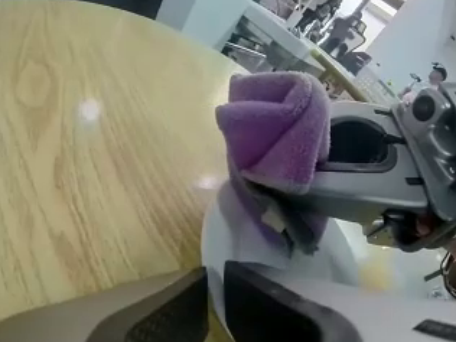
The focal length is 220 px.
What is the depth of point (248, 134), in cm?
11.3
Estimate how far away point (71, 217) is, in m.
0.092
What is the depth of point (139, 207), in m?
0.115
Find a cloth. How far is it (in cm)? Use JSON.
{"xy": [276, 126], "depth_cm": 10.4}
